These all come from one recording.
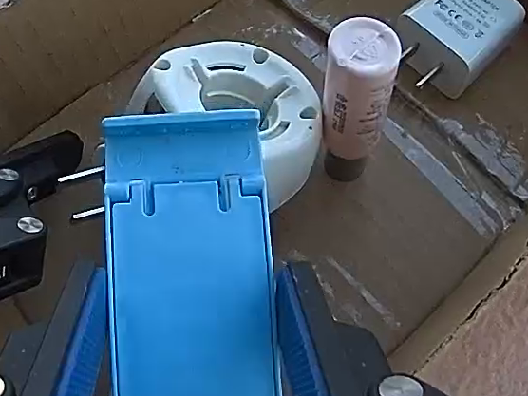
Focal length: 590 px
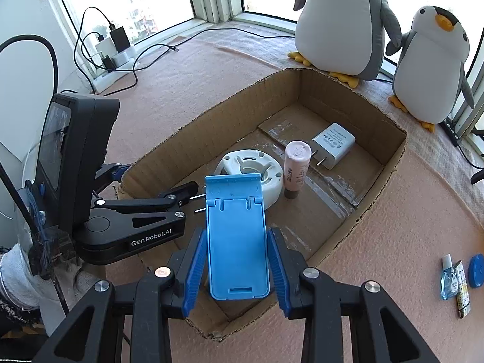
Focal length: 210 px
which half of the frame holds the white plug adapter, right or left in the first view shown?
Right

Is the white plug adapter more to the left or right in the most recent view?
Right

